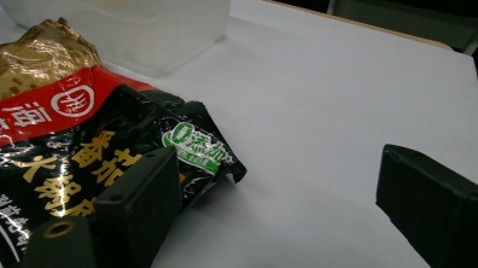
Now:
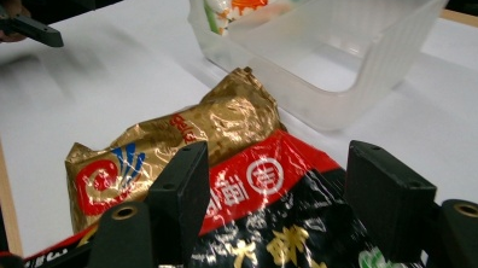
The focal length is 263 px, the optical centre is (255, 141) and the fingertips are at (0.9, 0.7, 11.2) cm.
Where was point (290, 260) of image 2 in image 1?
[96, 159]
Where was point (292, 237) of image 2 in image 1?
[100, 141]
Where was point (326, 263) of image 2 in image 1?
[129, 147]
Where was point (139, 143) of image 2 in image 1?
out of view
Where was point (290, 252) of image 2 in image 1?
[96, 153]
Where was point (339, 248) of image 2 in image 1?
[143, 133]
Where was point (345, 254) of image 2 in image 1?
[148, 135]
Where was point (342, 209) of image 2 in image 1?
[148, 106]
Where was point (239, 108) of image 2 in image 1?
[44, 48]
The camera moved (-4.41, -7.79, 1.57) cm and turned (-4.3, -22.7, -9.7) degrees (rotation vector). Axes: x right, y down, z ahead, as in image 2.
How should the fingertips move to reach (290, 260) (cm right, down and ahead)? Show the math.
Same point in image 1: (96, 159)
Lens distortion: small
Corrected for the turn = (96, 159) rotated by (4.3, 22.7, 9.7) degrees = (216, 123)
Parallax in y = 123 - 260 = -137 px
Pixels from centre = 123 - 141 = -18 px
Depth = (focal length * move down - pixels from centre * move ahead) / parallax = (263 * (-7.79) - (-18) * 1.57) / (-137) = (-2048.77 - (-28.26)) / (-137) = -2020.51 / (-137) = 14.7 cm
Right of the camera = (x - centre x) * depth / focal length = (290 - 255) * 14.7 / 263 = 2.0 cm
Down from the camera = (y - centre y) * depth / focal length = (260 - 141) * 14.7 / 263 = 6.7 cm
From the fingertips = (right, down, depth) - fingertips = (2.0, 6.7, 14.7) - (0.9, 0.7, 11.2) = (1.1, 6.0, 3.5) cm
If I closed now, would that point be between the fingertips? no
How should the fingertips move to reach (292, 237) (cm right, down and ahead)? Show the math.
Same point in image 1: (100, 141)
Lens distortion: small
Corrected for the turn = (100, 141) rotated by (4.3, 22.7, 9.7) degrees = (221, 108)
Parallax in y = 108 - 237 = -129 px
Pixels from centre = 108 - 141 = -33 px
Depth = (focal length * move down - pixels from centre * move ahead) / parallax = (263 * (-7.79) - (-33) * 1.57) / (-129) = (-2048.77 - (-51.81)) / (-129) = -1996.96 / (-129) = 15.5 cm
Right of the camera = (x - centre x) * depth / focal length = (292 - 255) * 15.5 / 263 = 2.2 cm
Down from the camera = (y - centre y) * depth / focal length = (237 - 141) * 15.5 / 263 = 5.7 cm
From the fingertips = (right, down, depth) - fingertips = (2.2, 5.7, 15.5) - (0.9, 0.7, 11.2) = (1.3, 5.0, 4.3) cm
If I closed now, would that point be between the fingertips? no
